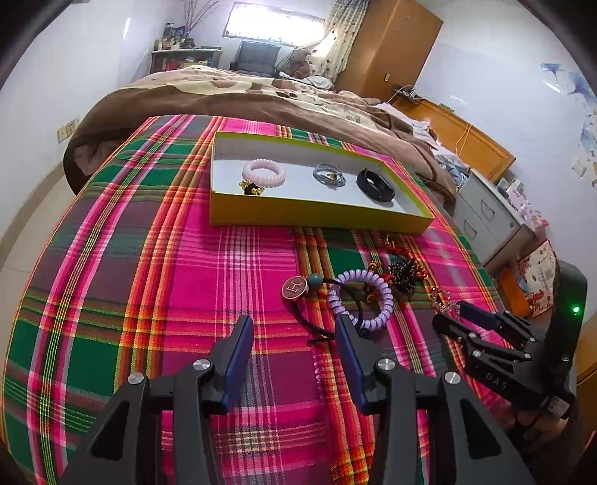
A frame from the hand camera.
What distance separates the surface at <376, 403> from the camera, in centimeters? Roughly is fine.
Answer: Maybe 6cm.
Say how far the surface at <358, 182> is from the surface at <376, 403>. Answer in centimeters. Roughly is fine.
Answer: I get 31cm.
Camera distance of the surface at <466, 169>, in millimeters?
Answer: Looks like 1070mm.
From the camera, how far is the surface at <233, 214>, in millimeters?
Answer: Its depth is about 184mm.
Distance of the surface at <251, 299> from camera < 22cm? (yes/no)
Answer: Yes.
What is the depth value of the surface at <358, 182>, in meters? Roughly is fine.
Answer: Maybe 0.32m.
